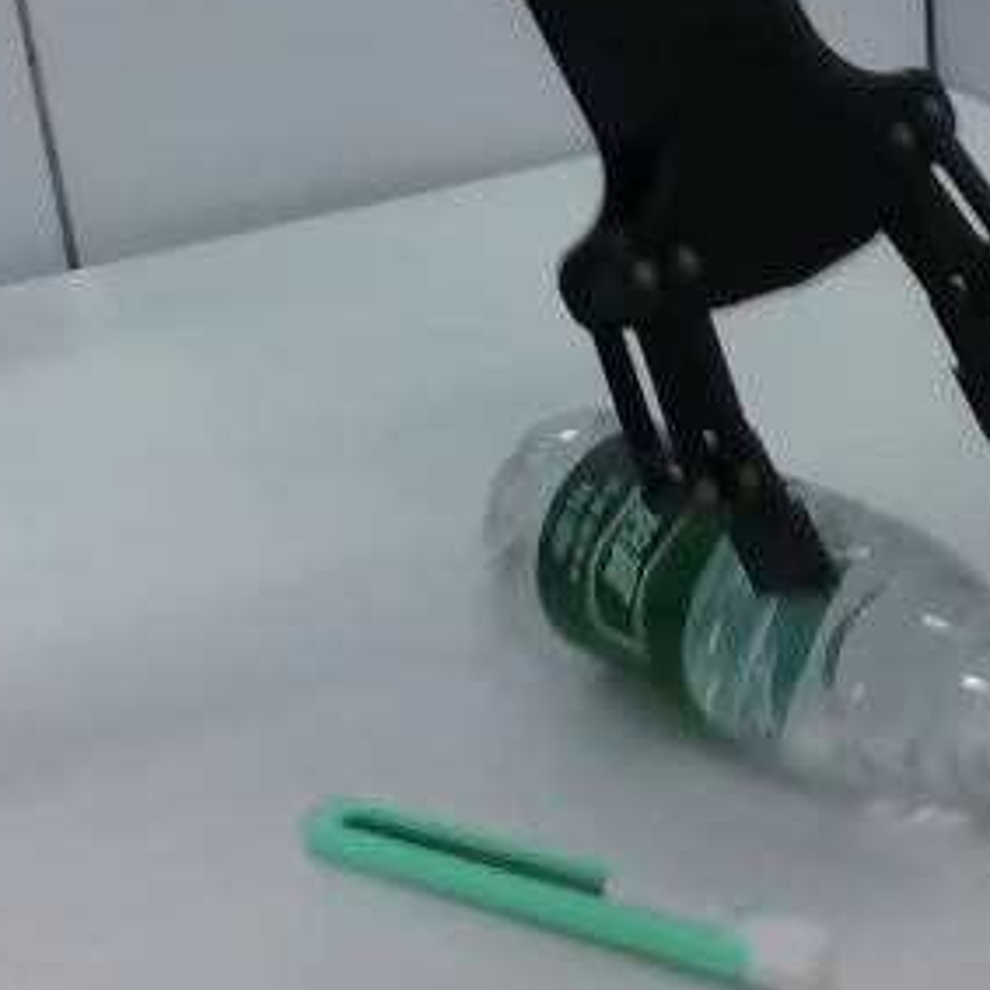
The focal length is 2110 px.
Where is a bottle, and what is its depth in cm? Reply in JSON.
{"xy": [830, 631], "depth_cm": 45.6}
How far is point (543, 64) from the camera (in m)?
0.934
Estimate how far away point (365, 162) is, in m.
0.927
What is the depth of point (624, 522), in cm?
49.7
